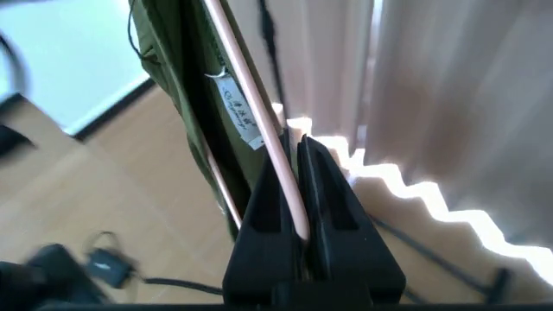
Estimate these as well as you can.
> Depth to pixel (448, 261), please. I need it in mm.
957 mm
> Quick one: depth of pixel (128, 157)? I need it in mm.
1480 mm
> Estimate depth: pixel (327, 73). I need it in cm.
78.7 cm
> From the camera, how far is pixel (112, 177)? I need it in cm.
144.1 cm
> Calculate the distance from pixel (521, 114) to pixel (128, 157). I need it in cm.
157.6 cm
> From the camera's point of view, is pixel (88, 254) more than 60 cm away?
yes
